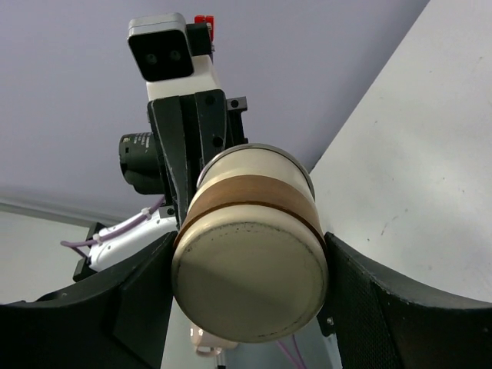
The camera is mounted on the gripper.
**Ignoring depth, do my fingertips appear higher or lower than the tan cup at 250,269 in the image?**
Higher

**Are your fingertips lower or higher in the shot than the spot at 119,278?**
Higher

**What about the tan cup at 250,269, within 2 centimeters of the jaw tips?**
No

